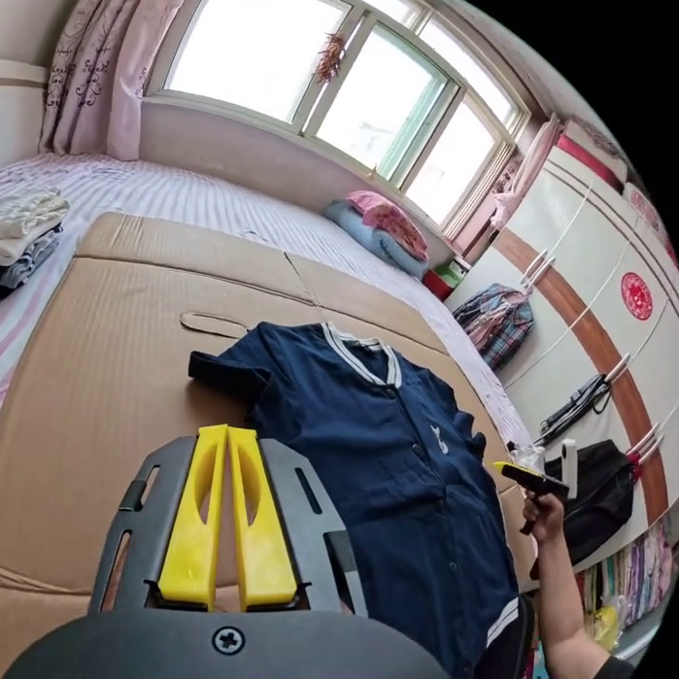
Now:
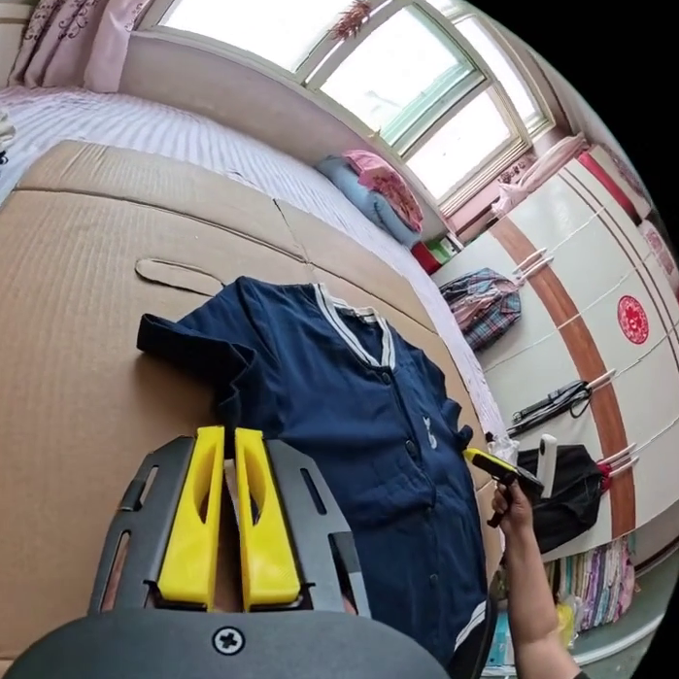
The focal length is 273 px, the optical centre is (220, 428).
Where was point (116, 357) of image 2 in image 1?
[172, 383]
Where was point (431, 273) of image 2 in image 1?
[444, 299]
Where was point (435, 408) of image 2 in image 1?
[445, 419]
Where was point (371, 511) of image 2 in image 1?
[383, 499]
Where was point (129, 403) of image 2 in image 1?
[184, 414]
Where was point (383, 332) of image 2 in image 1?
[388, 357]
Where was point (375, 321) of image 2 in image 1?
[380, 348]
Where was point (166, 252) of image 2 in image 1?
[202, 307]
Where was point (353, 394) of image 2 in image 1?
[360, 408]
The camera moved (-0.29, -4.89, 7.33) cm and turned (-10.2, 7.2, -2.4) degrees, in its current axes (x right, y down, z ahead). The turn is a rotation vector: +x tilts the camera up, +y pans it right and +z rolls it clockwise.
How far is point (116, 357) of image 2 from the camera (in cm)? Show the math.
In image 1: (172, 383)
Lens distortion: too large to triangulate
Estimated depth ≈ 20.6 cm
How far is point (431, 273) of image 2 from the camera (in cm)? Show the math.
In image 1: (444, 299)
Lens distortion: too large to triangulate
Estimated depth ≈ 172.0 cm
